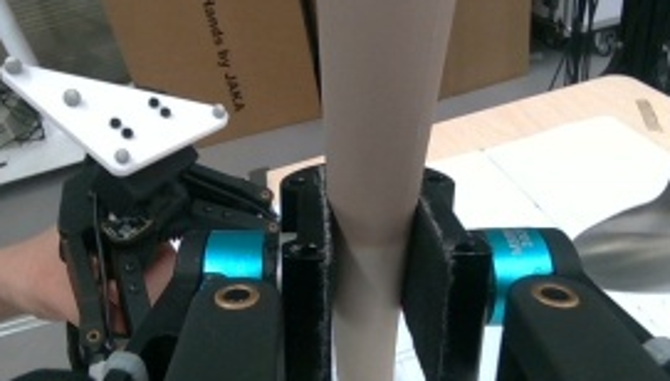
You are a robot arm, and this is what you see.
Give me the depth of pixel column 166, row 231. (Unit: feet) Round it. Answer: 1 foot.
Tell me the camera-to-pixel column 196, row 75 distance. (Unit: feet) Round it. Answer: 6 feet.
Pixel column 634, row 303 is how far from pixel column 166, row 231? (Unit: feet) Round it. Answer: 1 foot.
